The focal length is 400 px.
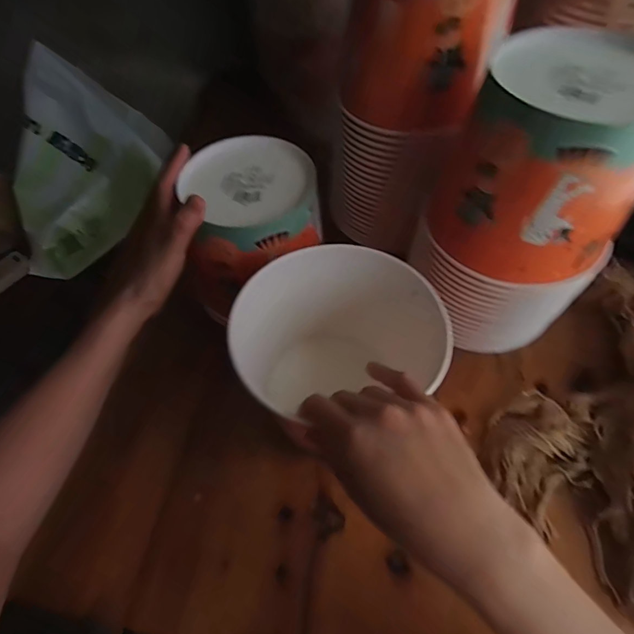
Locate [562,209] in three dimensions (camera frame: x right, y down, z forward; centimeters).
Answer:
(17.0, -7.4, 30.0)

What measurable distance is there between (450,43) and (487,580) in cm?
37.3

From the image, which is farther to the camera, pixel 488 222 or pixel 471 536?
pixel 488 222

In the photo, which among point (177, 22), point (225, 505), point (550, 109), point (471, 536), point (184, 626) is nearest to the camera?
point (471, 536)

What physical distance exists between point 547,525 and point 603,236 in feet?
0.789

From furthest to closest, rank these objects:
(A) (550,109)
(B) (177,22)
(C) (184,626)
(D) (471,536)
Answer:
(B) (177,22), (C) (184,626), (A) (550,109), (D) (471,536)

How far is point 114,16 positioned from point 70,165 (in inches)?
10.11

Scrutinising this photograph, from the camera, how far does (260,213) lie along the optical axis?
358 mm

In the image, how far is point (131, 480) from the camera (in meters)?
0.372

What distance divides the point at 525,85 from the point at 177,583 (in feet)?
1.518

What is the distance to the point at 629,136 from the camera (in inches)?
10.43

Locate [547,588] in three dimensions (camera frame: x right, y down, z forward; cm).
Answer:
(10.9, 13.0, 19.6)

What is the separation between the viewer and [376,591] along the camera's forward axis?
1.078 feet

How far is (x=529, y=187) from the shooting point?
0.295 metres

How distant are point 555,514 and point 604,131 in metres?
0.302

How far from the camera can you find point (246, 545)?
13.66 inches

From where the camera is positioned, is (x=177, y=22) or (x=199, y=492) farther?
(x=177, y=22)

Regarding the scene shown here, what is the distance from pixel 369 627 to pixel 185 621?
147mm

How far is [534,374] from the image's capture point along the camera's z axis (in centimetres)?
43.7

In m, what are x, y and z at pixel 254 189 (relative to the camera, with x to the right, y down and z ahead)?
(-0.062, -0.121, 0.385)

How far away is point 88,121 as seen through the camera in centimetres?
69.2

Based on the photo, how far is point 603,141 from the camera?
0.869ft

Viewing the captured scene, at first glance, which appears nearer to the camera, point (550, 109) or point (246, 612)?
point (550, 109)
